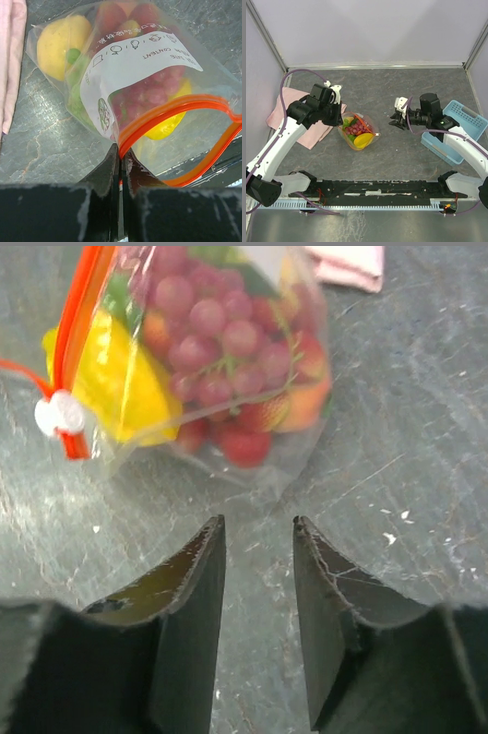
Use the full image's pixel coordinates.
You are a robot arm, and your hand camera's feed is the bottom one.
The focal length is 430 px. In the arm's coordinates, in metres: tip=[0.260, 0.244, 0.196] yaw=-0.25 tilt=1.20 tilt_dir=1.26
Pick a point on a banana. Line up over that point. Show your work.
Banana: pixel (126, 385)
Where the gripper would land: (221, 567)
Gap right in the picture ≈ -0.062 m
Gap up in the picture ≈ 0.086 m
Picture right, in the arm's axes = (cos(yaw), sin(yaw)) = (cos(-0.25), sin(-0.25)) = (0.969, -0.247)
Picture up, in the arm's axes = (-sin(yaw), cos(yaw)) = (0.247, 0.969)
Move = gap right * picture right + gap up * picture up = -0.062 * (0.969, -0.247) + 0.086 * (0.247, 0.969) = (-0.039, 0.099) m
New position = tip + move = (0.260, 0.244) + (-0.039, 0.099) = (0.221, 0.343) m
Distance to move = sqrt((-0.039)^2 + 0.099^2) = 0.106 m
Already lined up (within 0.02 m)? 0.106 >= 0.02, so no
